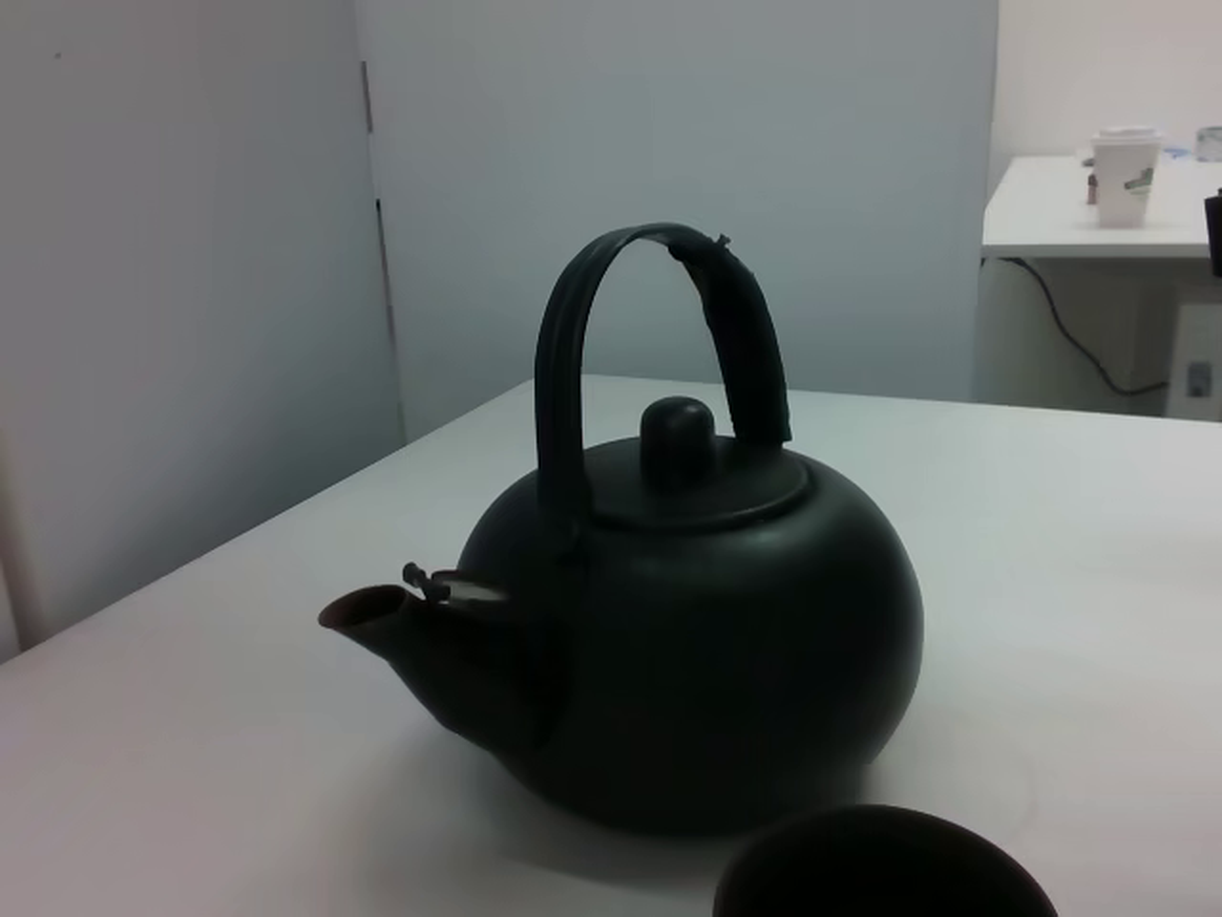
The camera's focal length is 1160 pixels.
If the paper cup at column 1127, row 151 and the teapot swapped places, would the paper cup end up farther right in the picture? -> no
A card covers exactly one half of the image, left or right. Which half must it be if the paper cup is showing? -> left
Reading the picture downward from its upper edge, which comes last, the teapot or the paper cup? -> the teapot
